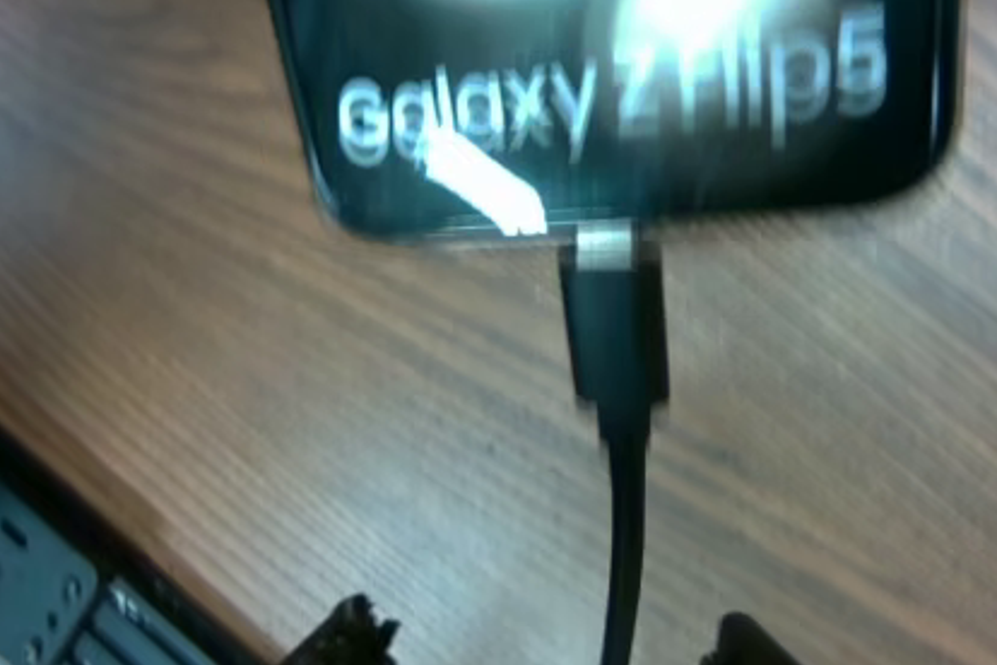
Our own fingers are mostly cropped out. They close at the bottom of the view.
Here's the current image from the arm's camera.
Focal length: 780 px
[request] What is the remaining forward travel for the fingers to reach the phone at 555,80? [cm] A rough figure will do. Don't use digits.
[reply] One centimetre.
[request] Which way and how far, horizontally and vertically, to line the fingers up with the phone at 555,80? [cm] A rough figure will do. Don't use digits.
[reply] Left zero centimetres, then up six centimetres.
